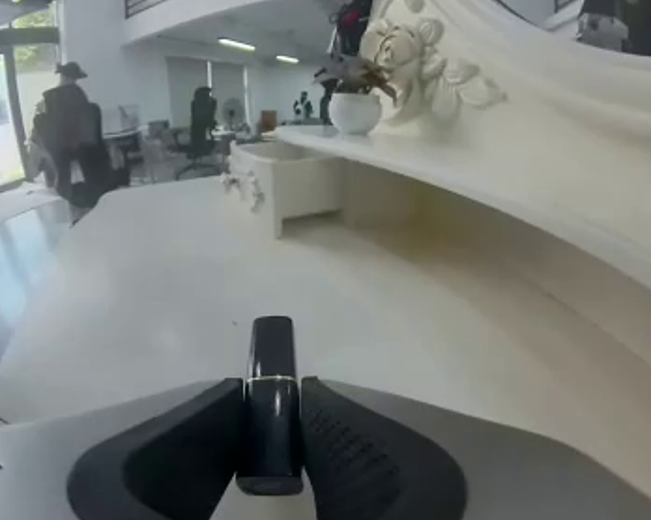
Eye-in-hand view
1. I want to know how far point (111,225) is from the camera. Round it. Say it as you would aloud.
Thirty centimetres
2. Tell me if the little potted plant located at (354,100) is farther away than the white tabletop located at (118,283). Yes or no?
Yes
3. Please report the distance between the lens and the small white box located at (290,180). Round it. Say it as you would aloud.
Twenty-seven centimetres
